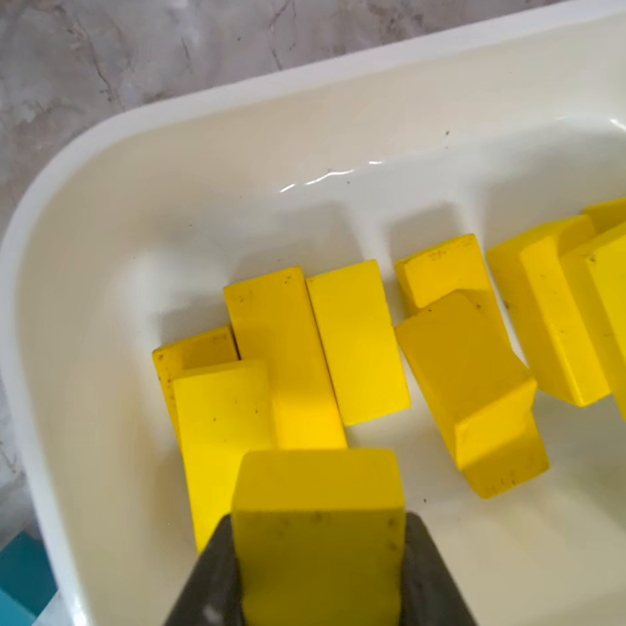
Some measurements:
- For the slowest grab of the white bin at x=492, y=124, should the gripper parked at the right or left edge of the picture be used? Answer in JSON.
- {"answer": "left"}
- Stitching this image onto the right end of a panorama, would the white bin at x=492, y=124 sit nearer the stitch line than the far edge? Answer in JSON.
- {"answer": "no"}
